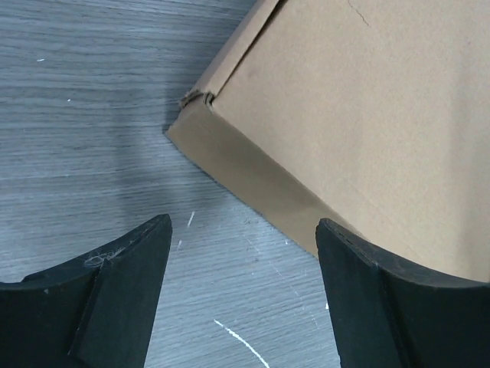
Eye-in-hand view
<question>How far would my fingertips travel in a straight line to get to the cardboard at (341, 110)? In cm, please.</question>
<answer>6.9 cm</answer>
